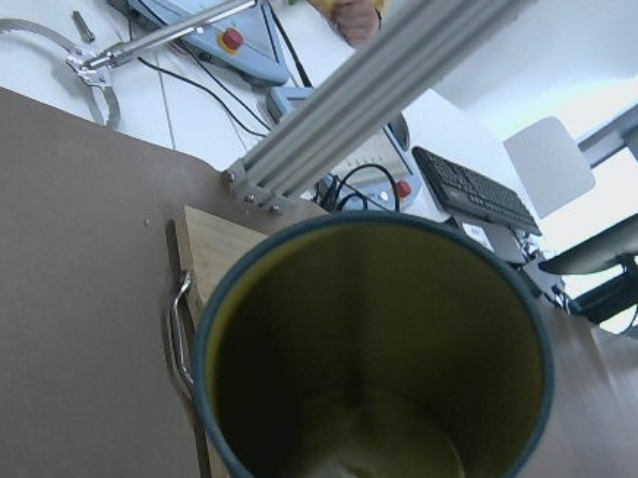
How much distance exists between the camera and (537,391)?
145 millimetres

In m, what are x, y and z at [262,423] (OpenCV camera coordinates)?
(-0.016, 0.052, 0.190)

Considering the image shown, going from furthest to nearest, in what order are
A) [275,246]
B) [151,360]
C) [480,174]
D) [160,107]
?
[480,174] > [160,107] > [151,360] > [275,246]

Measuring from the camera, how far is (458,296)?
168 mm

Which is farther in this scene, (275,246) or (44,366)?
(44,366)

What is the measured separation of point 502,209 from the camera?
1514mm

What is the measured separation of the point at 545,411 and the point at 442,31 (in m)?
0.416

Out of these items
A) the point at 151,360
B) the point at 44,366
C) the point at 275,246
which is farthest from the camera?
the point at 151,360

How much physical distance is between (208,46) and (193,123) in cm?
13.1

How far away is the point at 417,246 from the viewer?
0.166 meters

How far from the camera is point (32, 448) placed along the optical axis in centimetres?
37.0

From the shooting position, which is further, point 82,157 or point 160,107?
point 160,107

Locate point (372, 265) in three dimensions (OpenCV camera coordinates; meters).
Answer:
(0.014, 0.007, 0.172)

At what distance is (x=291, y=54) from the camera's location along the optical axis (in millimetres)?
1144

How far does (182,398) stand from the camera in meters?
0.467

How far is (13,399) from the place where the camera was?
377 mm

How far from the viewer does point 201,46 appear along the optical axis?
910 millimetres

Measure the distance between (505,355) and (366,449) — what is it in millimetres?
59

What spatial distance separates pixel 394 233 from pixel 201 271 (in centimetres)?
38.1

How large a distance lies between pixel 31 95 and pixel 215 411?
1.984 ft

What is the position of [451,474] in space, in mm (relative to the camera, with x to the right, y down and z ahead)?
(37, 66, 189)

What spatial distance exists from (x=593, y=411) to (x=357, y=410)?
97.9 centimetres

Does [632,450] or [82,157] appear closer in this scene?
[82,157]
